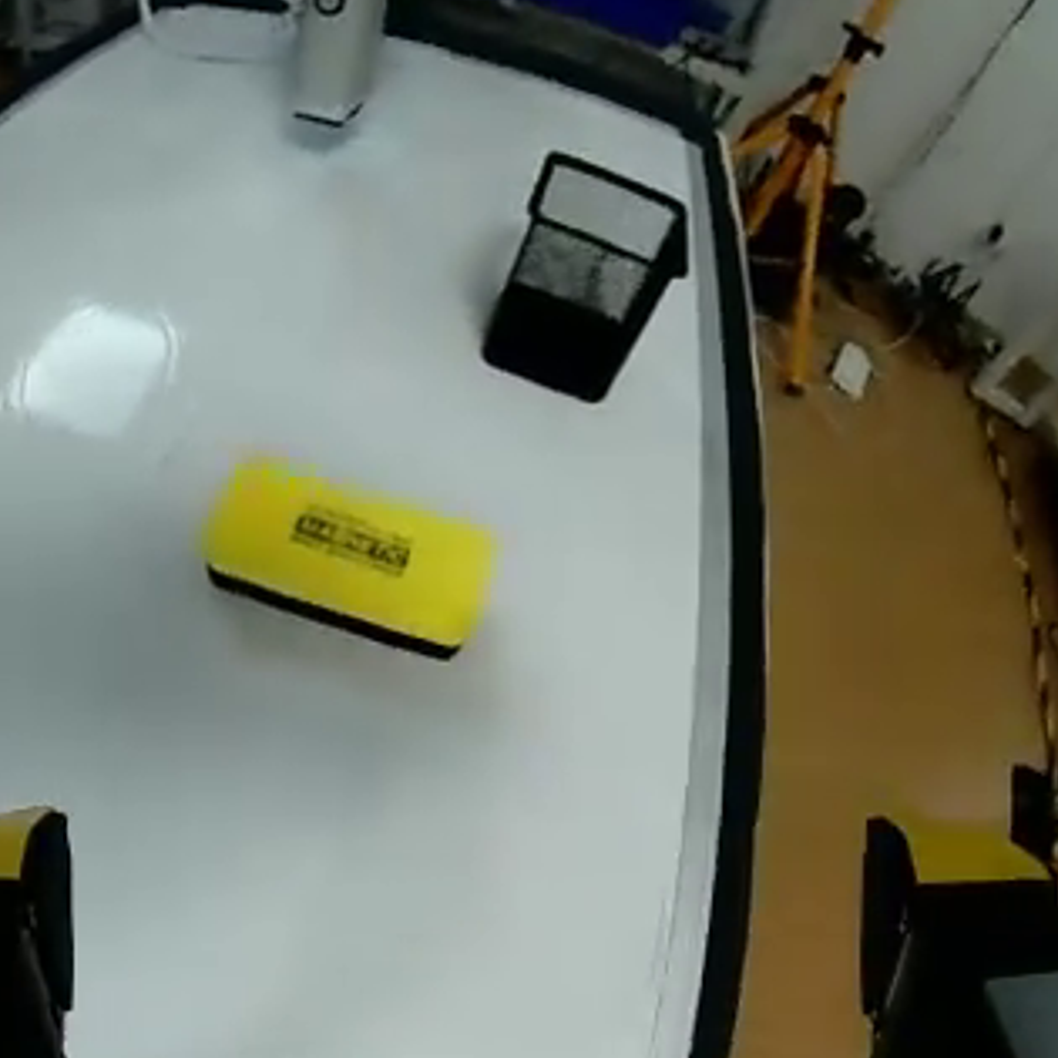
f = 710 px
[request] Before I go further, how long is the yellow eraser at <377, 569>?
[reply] About 11 cm, I think.
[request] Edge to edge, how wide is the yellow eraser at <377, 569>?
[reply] 5 cm or so.
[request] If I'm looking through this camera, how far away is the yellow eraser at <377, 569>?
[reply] Depth: 27 cm.
